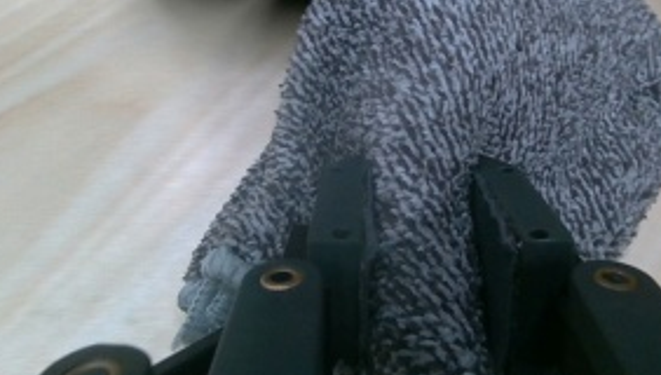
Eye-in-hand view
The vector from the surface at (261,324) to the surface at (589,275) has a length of 4.4 cm.
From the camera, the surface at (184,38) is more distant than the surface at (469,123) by 5.4 cm.
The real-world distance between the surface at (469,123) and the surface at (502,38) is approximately 1.9 cm.
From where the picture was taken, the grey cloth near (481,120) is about 9.2 cm away.
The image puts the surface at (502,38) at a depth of 9.6 cm.
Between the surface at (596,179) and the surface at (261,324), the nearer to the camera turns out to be the surface at (261,324).
